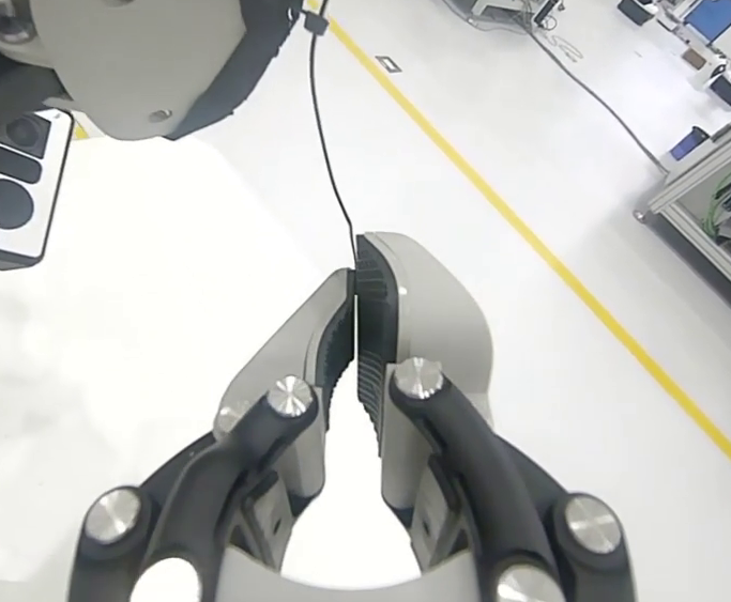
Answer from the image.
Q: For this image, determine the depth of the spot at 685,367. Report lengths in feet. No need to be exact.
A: about 7 feet
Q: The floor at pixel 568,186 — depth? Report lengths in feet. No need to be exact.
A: about 9 feet
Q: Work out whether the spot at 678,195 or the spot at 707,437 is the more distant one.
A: the spot at 678,195
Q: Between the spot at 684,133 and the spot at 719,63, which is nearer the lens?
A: the spot at 684,133
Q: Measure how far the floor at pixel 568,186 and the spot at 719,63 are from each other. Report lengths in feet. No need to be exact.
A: about 14 feet
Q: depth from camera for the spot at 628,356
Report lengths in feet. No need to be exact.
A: about 7 feet
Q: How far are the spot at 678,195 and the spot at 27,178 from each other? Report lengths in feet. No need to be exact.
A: about 11 feet
